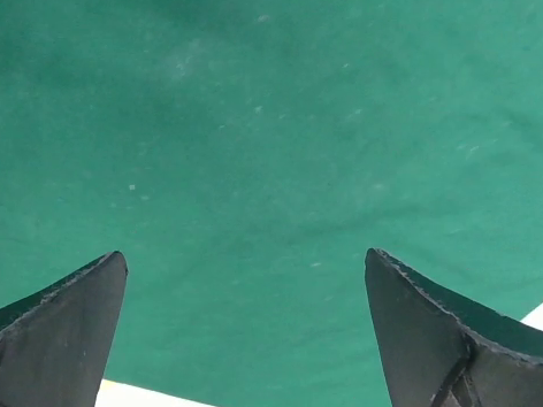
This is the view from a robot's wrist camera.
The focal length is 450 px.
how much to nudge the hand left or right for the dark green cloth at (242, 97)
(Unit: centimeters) left: 0.5
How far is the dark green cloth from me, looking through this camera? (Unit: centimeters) 22.2
